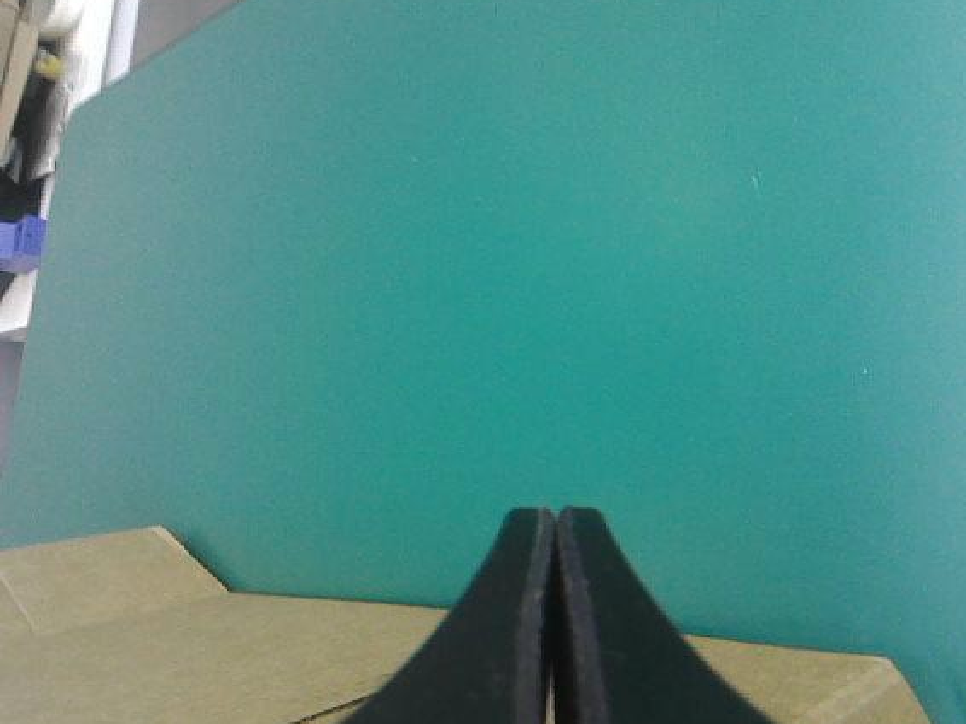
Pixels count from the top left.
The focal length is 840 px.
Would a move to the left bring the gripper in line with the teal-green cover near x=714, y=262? no
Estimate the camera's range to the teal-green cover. ~291mm
